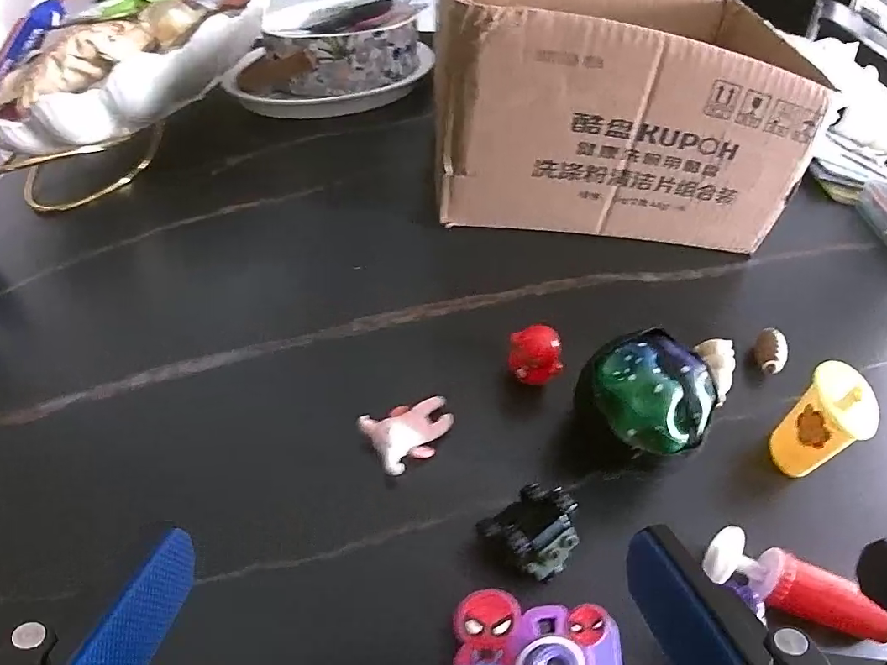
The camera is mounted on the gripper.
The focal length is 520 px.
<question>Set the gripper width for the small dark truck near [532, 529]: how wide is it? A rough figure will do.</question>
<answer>About 0.03 m.</answer>
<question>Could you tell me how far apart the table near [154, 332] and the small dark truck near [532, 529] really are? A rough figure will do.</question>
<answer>Best guess: 0.23 m.</answer>
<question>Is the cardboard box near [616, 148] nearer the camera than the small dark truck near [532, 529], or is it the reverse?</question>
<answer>The small dark truck sits closer.</answer>
